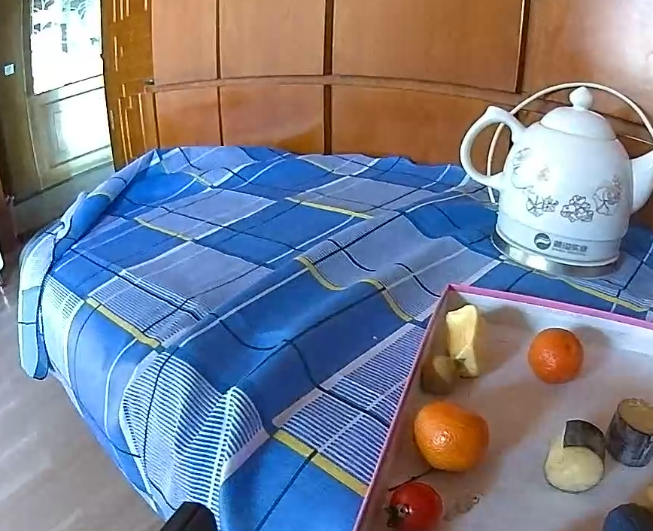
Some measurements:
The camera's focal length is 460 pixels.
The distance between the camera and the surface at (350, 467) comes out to 0.235 m.
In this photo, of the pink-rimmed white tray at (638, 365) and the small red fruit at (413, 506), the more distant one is the pink-rimmed white tray.
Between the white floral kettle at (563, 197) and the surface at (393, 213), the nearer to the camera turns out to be the white floral kettle at (563, 197).
